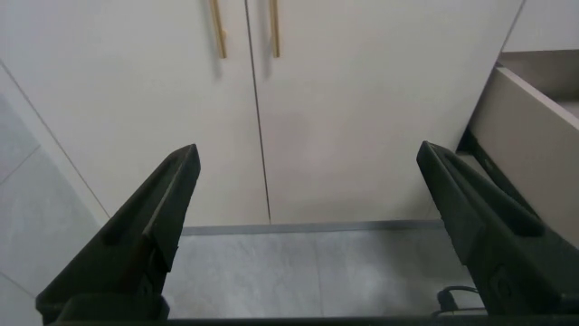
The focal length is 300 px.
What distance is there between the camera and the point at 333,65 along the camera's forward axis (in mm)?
487

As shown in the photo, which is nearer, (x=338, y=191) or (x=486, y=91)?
(x=486, y=91)

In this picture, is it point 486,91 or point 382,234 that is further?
point 382,234

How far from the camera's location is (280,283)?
0.761 metres

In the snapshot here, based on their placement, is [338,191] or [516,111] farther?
[338,191]

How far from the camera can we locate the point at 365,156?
2.050 feet

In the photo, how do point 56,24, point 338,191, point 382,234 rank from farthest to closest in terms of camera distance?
1. point 382,234
2. point 338,191
3. point 56,24

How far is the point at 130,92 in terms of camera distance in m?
0.505

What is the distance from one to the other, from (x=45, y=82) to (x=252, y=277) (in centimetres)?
60.4

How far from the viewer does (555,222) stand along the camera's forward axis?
424mm

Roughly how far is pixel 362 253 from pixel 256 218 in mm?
316

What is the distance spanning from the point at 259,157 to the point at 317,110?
0.515 ft

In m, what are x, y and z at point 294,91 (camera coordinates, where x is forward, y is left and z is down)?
(0.517, -0.011, -0.131)

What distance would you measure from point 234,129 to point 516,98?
0.486 metres

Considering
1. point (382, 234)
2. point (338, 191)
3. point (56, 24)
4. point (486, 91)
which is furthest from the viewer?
point (382, 234)

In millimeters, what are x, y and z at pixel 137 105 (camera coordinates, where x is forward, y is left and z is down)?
(521, 266, -107)

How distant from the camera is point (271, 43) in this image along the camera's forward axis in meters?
0.457

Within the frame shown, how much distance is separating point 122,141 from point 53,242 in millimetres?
262

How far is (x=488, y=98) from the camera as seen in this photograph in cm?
54.5

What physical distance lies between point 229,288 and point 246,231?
17.6 cm

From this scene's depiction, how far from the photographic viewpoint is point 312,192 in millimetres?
696

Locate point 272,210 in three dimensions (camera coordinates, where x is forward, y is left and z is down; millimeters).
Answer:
(736, 39, 110)

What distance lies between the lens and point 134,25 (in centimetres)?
43.3
